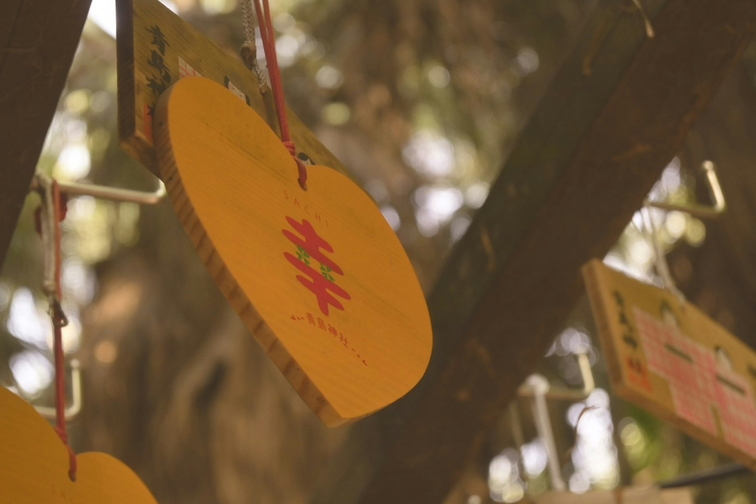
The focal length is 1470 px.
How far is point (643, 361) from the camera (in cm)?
56.6
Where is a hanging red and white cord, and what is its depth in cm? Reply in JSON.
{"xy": [54, 294], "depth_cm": 52.2}
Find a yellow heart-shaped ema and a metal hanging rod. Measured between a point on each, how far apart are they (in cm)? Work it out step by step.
Yellow heart-shaped ema: pixel (295, 255), depth ≈ 41.4 cm
Metal hanging rod: pixel (106, 192), depth ≈ 56.0 cm
Gap in the image plane ≈ 7.9 cm
Depth gap = 56.0 − 41.4 = 14.6 cm
Total distance = √(gap in the image plane² + depth gap²) = √(7.9² + 14.6²) = 16.6 cm
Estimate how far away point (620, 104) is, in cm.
58.7
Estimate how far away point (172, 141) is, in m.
0.40
